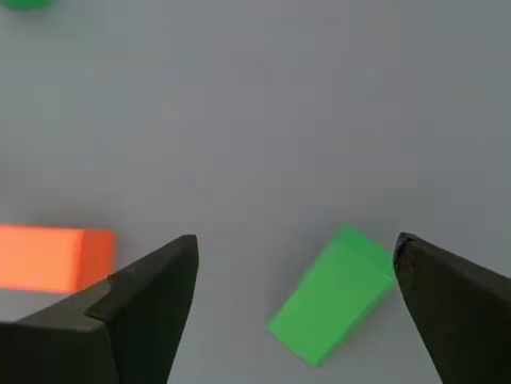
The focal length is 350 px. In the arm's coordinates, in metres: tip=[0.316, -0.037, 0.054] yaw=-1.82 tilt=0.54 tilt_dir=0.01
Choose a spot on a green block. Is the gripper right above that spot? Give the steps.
Green block: pixel (350, 277)
Spot straight below the gripper: (306, 256)
Gap right in the image ≈ 0.019 m
Gap up in the image ≈ -0.010 m
Image right, in the arm's axes = (cos(yaw), sin(yaw)) = (cos(-1.82), sin(-1.82)) = (-0.247, -0.969)
Image up, in the arm's axes = (-sin(yaw), cos(yaw)) = (0.969, -0.247)
Move = gap right × image right + gap up × image up = 0.019 × (-0.247, -0.969) + (-0.010) × (0.969, -0.247) = (-0.014, -0.016) m
Target = tip + move = (0.316, -0.037) + (-0.014, -0.016) = (0.302, -0.053) m
Length of the move = √((-0.014)² + (-0.016)²) = 0.021 m
Lined up (within 0.02 m)? 0.021 ≥ 0.02, so no
